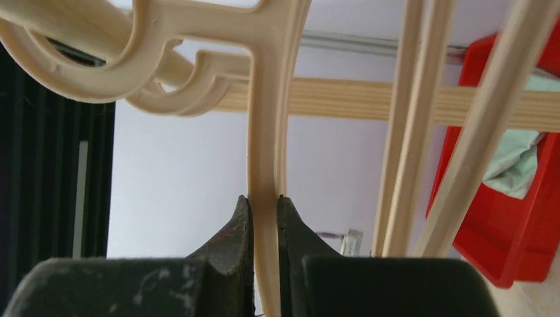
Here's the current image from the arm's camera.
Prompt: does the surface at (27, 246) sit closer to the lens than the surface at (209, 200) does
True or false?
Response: False.

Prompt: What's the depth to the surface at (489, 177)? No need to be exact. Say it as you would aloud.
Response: Fifty-five centimetres.

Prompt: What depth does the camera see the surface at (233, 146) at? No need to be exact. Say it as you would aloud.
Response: Seventy-five centimetres.

